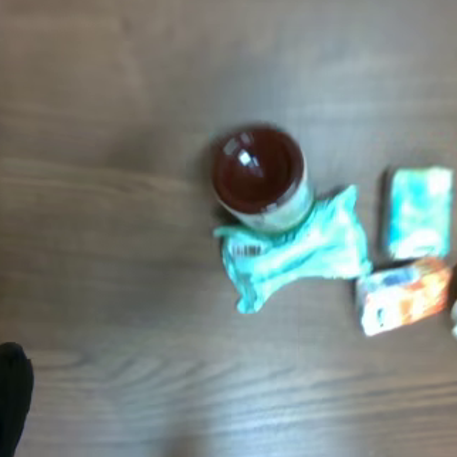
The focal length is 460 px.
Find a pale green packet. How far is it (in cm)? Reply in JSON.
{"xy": [322, 249], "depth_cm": 38.0}
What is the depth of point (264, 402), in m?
0.42
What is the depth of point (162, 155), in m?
0.39
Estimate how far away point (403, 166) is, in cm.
41.1
